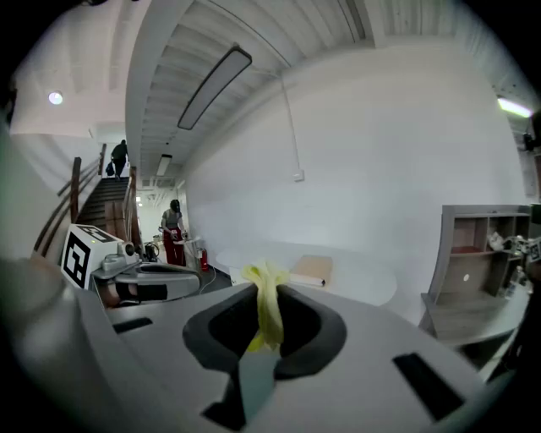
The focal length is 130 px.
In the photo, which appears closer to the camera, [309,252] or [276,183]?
[309,252]

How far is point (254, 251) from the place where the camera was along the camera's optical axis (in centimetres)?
100.9

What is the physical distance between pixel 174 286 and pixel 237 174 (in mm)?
1559

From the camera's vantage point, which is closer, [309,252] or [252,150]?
[309,252]

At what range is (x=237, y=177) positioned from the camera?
1.52 m

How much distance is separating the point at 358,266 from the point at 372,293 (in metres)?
0.21

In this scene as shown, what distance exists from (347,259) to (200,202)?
8.377 feet

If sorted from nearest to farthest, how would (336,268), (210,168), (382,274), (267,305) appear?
(267,305) < (382,274) < (336,268) < (210,168)

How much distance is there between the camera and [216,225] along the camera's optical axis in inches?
78.45

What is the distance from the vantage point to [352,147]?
2.362 ft

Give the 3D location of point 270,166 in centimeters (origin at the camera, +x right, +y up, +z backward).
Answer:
(0.4, 50.5, -117.8)

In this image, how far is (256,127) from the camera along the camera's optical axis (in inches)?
48.29

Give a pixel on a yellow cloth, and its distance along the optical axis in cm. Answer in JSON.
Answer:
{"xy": [267, 309], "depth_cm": 8.7}

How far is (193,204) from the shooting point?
2615 millimetres

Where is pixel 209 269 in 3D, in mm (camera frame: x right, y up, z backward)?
(-1257, -1039, -2388)

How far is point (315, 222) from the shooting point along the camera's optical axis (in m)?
0.97

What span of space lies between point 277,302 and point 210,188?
226.0 cm

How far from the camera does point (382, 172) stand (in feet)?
2.07
